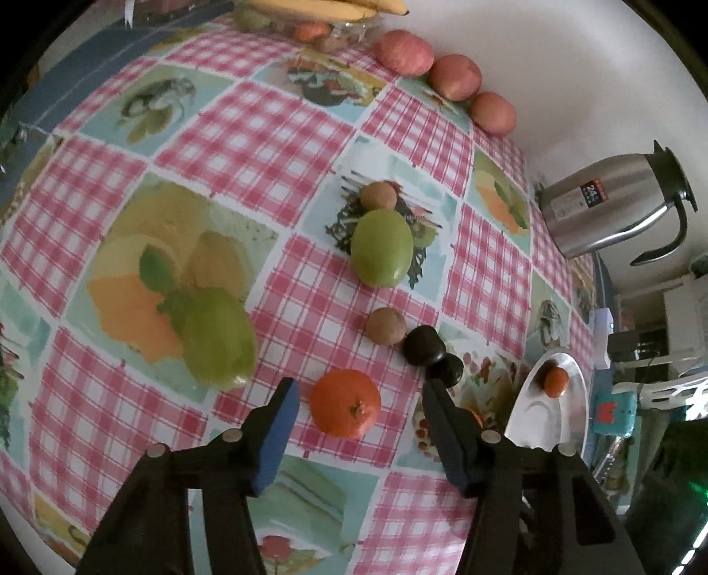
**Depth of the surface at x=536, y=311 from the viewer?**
approximately 267mm

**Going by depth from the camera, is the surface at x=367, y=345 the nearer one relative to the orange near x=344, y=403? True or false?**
false

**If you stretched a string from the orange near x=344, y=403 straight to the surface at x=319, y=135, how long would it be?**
approximately 201mm

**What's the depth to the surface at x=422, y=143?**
approximately 233mm

